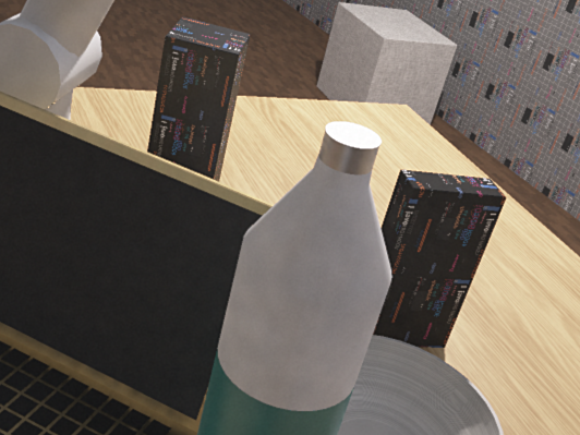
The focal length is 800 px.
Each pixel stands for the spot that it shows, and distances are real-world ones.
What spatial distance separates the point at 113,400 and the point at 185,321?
3.50 inches

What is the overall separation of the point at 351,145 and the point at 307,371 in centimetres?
12.9

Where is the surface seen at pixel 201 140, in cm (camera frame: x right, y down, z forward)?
(-9.2, -8.0, 82.8)

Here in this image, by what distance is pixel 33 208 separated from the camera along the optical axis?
0.642 metres

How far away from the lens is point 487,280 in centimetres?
94.7

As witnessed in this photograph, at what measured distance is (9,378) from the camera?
62.5 cm

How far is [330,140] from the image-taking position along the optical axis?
16.32 inches

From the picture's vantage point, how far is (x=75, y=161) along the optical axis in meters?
0.625

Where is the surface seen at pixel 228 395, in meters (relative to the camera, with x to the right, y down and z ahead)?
(-0.036, 0.105, 0.475)

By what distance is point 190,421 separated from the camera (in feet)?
2.048

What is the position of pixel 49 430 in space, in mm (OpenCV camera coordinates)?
(-177, 156, 592)

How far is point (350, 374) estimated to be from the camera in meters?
0.467

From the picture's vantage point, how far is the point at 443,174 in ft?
2.411

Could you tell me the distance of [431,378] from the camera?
2.317 ft

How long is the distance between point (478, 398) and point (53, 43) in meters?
0.464

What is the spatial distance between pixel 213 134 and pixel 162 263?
24.3 centimetres

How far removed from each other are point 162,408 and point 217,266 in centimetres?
12.5
